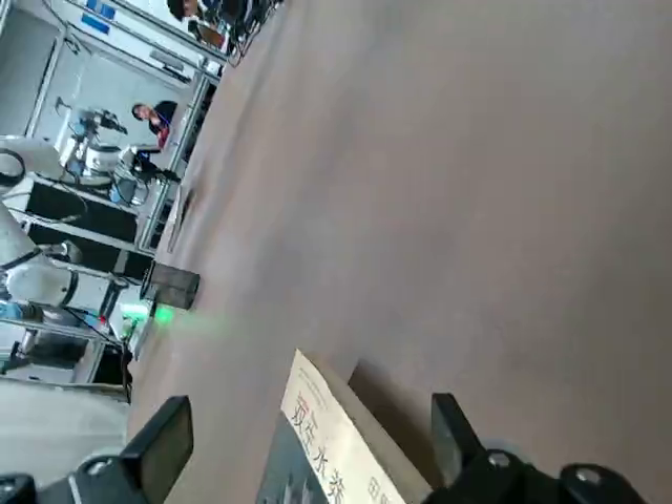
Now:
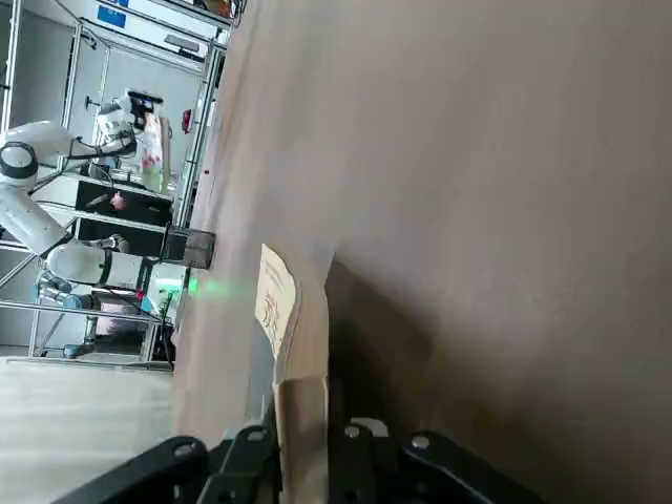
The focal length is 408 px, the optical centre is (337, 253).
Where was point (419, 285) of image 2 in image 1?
hidden
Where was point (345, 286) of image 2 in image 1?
[373, 399]
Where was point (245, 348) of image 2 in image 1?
[241, 413]
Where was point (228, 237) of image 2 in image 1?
[215, 284]
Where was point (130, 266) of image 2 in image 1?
[97, 291]
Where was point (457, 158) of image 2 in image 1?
[492, 334]
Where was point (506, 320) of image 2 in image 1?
hidden
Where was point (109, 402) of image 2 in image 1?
[43, 427]
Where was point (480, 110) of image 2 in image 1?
[514, 305]
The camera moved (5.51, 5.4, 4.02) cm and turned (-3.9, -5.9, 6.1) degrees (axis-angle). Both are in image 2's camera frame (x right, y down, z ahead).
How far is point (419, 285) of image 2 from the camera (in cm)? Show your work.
In image 1: hidden, so can't triangulate
Depth ≈ 16.3 cm
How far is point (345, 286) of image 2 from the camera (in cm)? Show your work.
In image 1: (373, 399)
Lens distortion: small
Without the rotation = (373, 399) rotated by (3.9, 5.9, -6.1) degrees = (428, 364)
Shift in x = 428 − 345 = 83 px
Pixels from centre = 428 − 337 = 91 px
Depth = (focal length × move right − pixels from centre × move ahead) / shift = (408 × 5.51 − 91 × 4.02) / 83 = (2248.08 − 365.82) / 83 = 1882.26 / 83 = 22.7 cm
